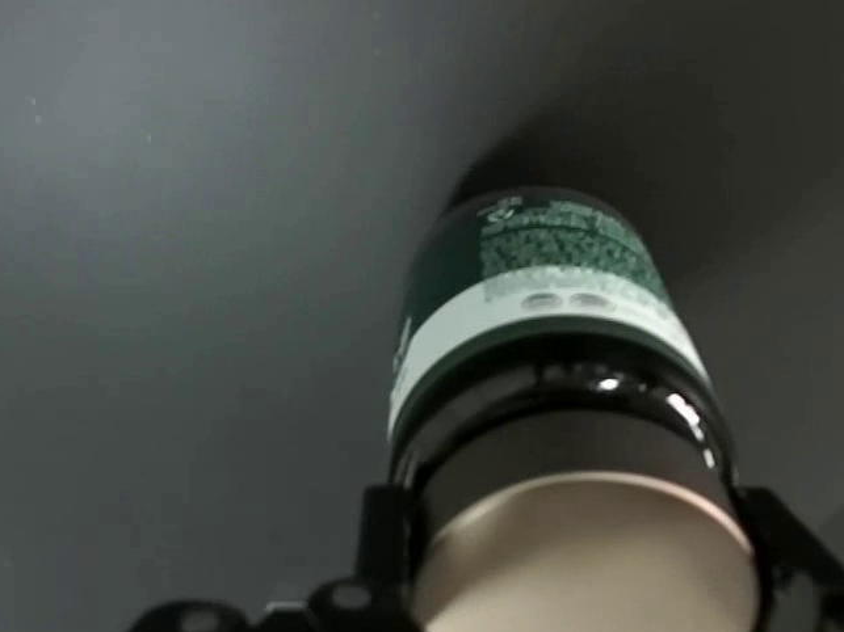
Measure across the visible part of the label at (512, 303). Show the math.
Physical size ≈ 5.8 cm
Edge pixels: (404, 322), (660, 279)
Size in pixels = √((660 − 404)² + (322 − 279)²) = 260 px
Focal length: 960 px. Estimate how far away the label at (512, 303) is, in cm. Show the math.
Depth = focal length × physical size / size in pixels = 960 × 5.8 / 260 = 21.4 cm
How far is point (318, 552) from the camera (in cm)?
33.9
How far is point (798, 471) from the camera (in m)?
0.303
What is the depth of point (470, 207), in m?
0.237
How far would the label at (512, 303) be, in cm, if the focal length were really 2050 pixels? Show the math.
Depth = focal length × physical size / size in pixels = 2050 × 5.8 / 260 = 45.7 cm
